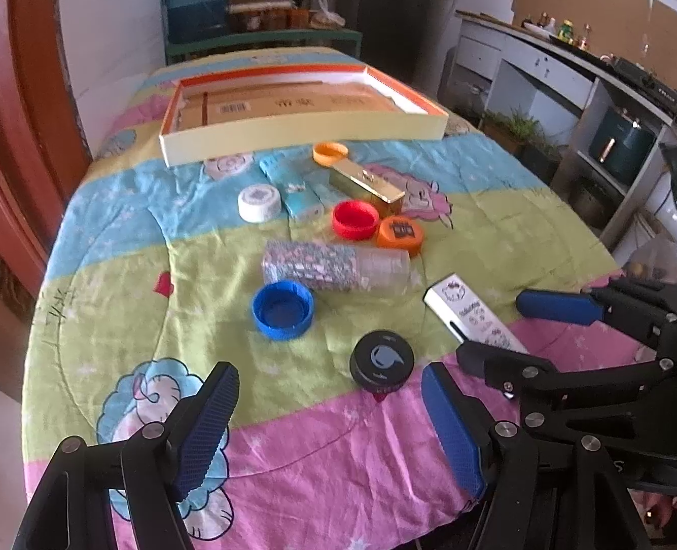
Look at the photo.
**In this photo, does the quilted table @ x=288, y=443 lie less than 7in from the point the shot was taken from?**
yes

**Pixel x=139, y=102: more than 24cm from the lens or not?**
yes

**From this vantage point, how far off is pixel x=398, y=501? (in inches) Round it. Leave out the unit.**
4

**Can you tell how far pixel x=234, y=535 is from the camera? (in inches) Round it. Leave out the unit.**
3

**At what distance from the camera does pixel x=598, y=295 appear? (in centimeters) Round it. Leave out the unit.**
13

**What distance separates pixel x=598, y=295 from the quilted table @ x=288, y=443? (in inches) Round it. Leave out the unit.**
7

